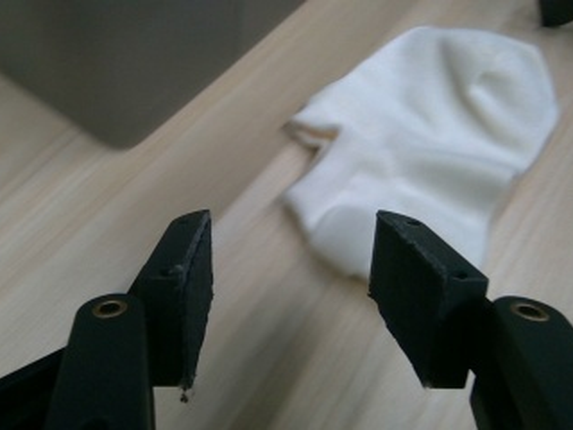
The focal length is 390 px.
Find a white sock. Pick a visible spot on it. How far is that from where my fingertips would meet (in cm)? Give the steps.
Where the fingertips would meet: at (292, 241), depth ≈ 11.4 cm
White sock: at (427, 129), depth ≈ 17.1 cm
Forward = object depth - fingertip depth = 17.1 - 11.4 = 5.7 cm
Right of the fingertips ≈ 6.4 cm
Down from the fingertips ≈ -4.5 cm
Distance = sqrt(forward^2 + right^2 + down^2) = sqrt(5.7^2 + 6.4^2 + (-4.5)^2) = 9.7 cm
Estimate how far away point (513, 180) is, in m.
0.161
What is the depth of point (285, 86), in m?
0.178
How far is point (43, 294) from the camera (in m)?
0.130
